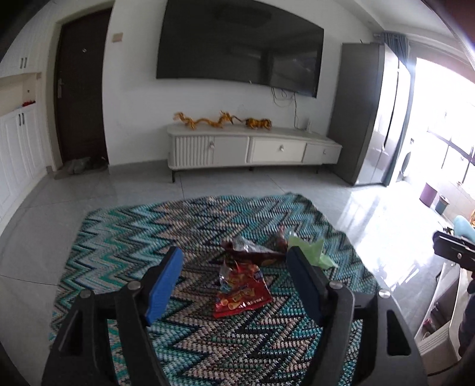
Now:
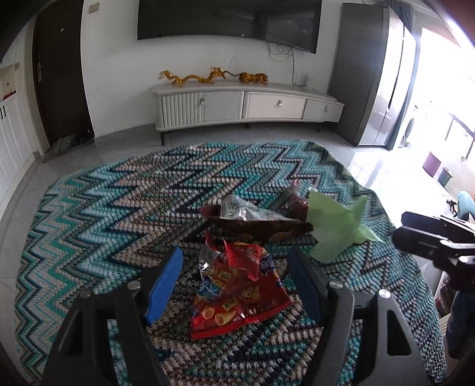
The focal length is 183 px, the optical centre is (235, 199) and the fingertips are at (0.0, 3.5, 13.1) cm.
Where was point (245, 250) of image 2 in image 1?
[247, 266]
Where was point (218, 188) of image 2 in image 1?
[230, 231]
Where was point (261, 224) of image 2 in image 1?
[256, 254]
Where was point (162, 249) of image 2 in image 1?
[195, 267]
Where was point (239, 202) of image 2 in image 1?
[244, 241]
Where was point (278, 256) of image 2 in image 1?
[266, 274]
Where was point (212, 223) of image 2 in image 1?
[226, 253]
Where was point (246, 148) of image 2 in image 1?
[249, 201]
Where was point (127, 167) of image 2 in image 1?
[163, 209]
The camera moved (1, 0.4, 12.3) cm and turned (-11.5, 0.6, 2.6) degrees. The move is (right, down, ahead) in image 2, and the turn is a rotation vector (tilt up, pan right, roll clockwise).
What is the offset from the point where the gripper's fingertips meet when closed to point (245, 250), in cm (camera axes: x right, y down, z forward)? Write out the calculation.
In image 1: (247, 266)
Lens distortion: too large to triangulate
Depth: about 13.7 cm
Right of the camera = (x - centre x) * depth / focal length = (245 - 235) * 13.7 / 183 = 0.7 cm
Down from the camera = (y - centre y) * depth / focal length = (250 - 199) * 13.7 / 183 = 3.8 cm
Offset = (right, down, depth) - fingertips = (0.7, 3.8, 13.7) - (0.0, 3.5, 13.1) = (0.7, 0.3, 0.6) cm
If I closed now, would that point be between the fingertips? yes
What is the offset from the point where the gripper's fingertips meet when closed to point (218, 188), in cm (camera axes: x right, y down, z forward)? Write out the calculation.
In image 1: (230, 231)
Lens distortion: small
Corrected for the turn = (230, 231) rotated by (11.5, -0.6, -2.6) degrees = (229, 194)
Shift in x = 229 - 218 = 11 px
Pixels from centre = 229 - 235 = -6 px
Depth = (focal length * move right - pixels from centre * move ahead) / shift = (183 * 1 - (-6) * 12.3) / 11 = (183 - (-73.8)) / 11 = 256.8 / 11 = 23.3 cm
Right of the camera = (x - centre x) * depth / focal length = (218 - 235) * 23.3 / 183 = -2.2 cm
Down from the camera = (y - centre y) * depth / focal length = (188 - 199) * 23.3 / 183 = -1.4 cm
Offset = (right, down, depth) - fingertips = (-2.2, -1.4, 23.3) - (0.0, 3.5, 13.1) = (-2.2, -4.9, 10.2) cm
If I closed now, would that point be between the fingertips? no
